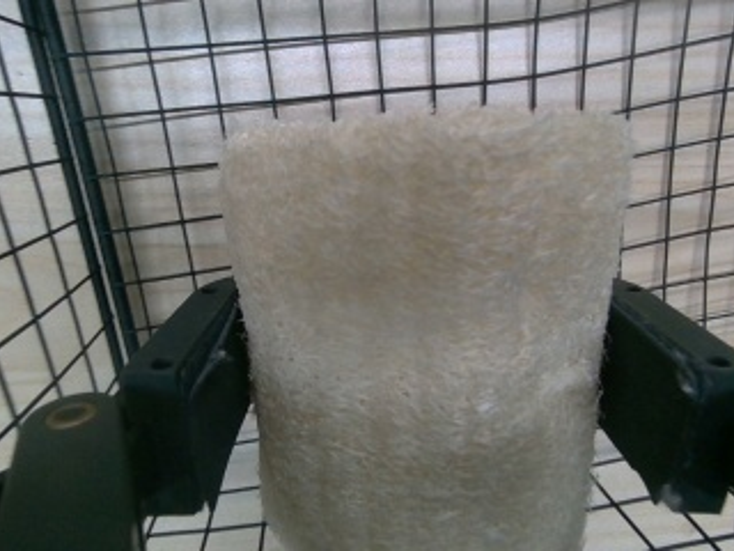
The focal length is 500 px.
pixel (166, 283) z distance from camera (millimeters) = 129
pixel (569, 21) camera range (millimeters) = 120
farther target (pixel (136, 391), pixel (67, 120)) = pixel (67, 120)
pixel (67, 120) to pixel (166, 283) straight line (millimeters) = 44
